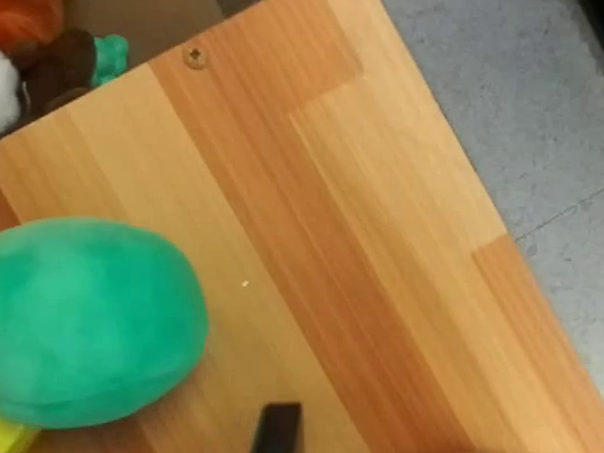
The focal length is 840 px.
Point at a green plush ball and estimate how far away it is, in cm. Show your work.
Pixel: (71, 314)
Endpoints: (55, 219), (90, 424)
Size in the image = sqrt((90 - 55)^2 + (424 - 219)^2) = 208 px
True size: about 5.6 cm
Distance from the camera = focal length * true size / size in the image = 840 * 5.6 / 208 = 22.6 cm
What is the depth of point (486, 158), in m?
0.883
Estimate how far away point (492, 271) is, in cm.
28.3
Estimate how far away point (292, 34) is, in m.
0.277
